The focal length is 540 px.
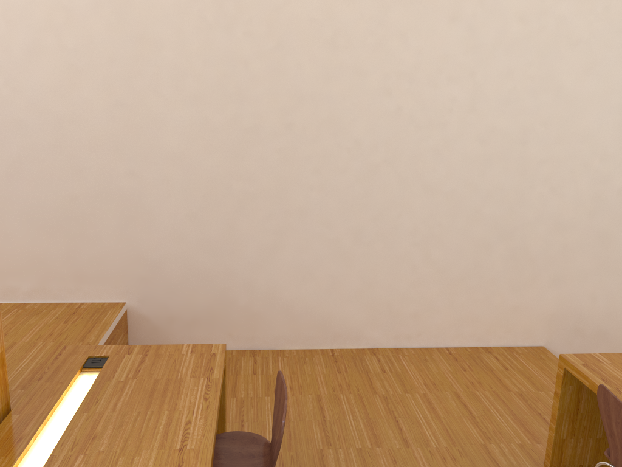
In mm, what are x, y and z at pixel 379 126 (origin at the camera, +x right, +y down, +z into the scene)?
(476, -740, 3719)

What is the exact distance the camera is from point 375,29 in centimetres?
358

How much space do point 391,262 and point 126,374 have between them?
7.18ft

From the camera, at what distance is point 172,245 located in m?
3.76

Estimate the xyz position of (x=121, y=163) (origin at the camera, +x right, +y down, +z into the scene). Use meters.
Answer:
(-1.27, -0.47, 3.60)

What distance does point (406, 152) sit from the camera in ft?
12.4

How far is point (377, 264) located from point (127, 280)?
1.78 meters

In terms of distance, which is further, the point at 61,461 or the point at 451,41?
the point at 451,41

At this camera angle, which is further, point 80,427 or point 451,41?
point 451,41

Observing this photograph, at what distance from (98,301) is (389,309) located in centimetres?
210

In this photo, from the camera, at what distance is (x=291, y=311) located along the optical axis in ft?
13.0

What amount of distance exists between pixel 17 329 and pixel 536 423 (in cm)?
315

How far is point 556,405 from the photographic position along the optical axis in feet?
8.74

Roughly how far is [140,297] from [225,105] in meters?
1.47

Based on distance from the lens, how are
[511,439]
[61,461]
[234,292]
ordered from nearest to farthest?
[61,461] < [511,439] < [234,292]

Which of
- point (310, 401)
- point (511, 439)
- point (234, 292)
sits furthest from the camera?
point (234, 292)

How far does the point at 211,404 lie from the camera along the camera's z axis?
2086 millimetres

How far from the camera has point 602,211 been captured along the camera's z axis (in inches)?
159

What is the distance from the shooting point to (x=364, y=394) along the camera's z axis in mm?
3389

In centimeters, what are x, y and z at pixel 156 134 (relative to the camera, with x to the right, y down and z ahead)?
(-103, -66, 358)

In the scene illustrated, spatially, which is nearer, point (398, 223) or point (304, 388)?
point (304, 388)

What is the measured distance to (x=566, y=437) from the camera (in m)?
2.69

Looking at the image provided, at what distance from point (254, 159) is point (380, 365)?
1.69 m
